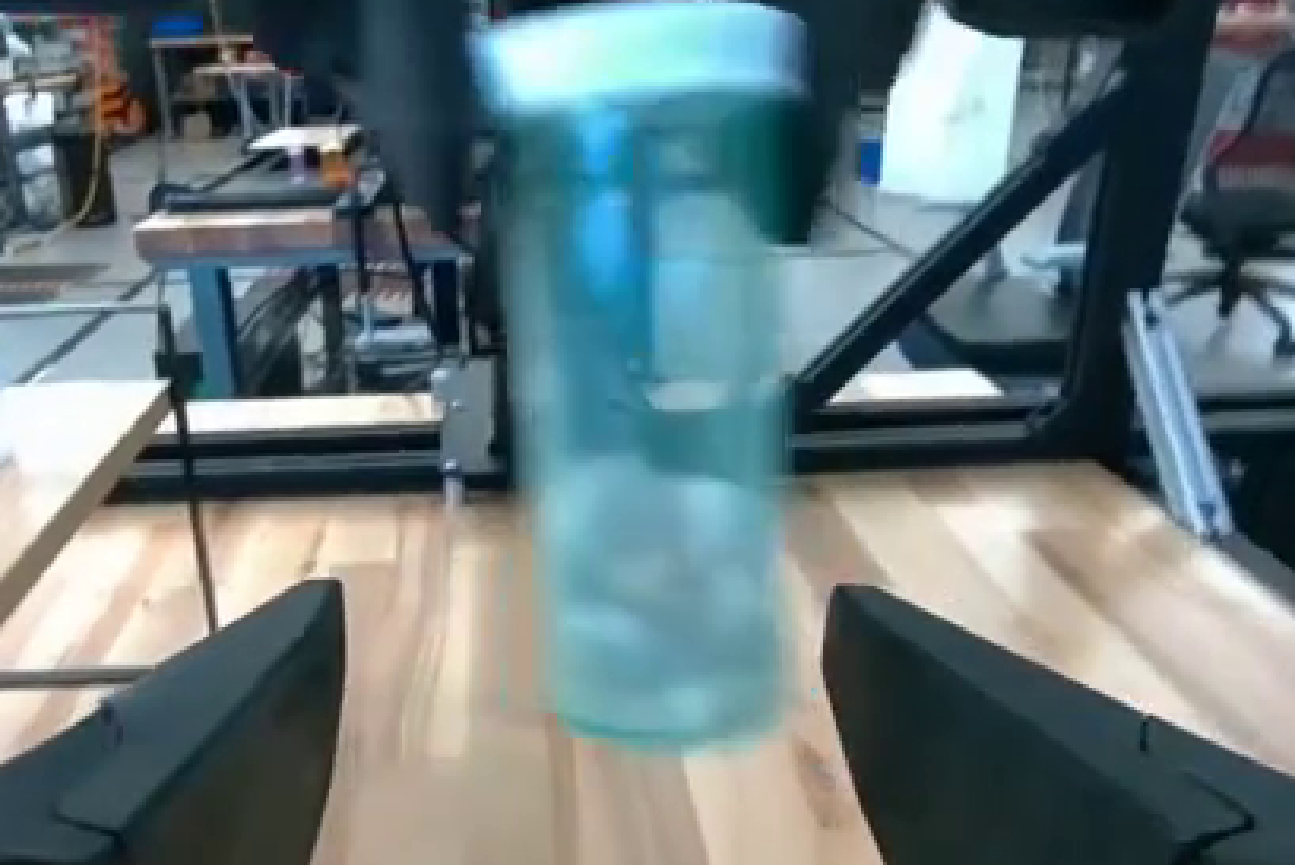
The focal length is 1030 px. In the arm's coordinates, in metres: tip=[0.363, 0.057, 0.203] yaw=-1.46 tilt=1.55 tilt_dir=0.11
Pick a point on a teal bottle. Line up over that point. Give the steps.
Teal bottle: at (656, 381)
Going straight down, the gripper lands at: (608, 634)
Error right in the picture ≈ 0.004 m
Error up in the picture ≈ -0.007 m (measured in the arm's xy plane; from this camera angle, the point appears above the landing spot)
Picture right, in the arm's axes = (cos(yaw), sin(yaw)) = (cos(-1.46), sin(-1.46)) = (0.111, -0.994)
Picture up, in the arm's axes = (-sin(yaw), cos(yaw)) = (0.994, 0.111)
Move = error right × picture right + error up × picture up = 0.004 × (0.111, -0.994) + (-0.007) × (0.994, 0.111) = (-0.007, -0.005) m
Goal = tip + move = (0.363, 0.057) + (-0.007, -0.005) = (0.356, 0.052) m
Distance to move = √((-0.007)² + (-0.005)²) = 0.009 m
Lined up already (within 0.02 m)? 0.009 < 0.02, so yes
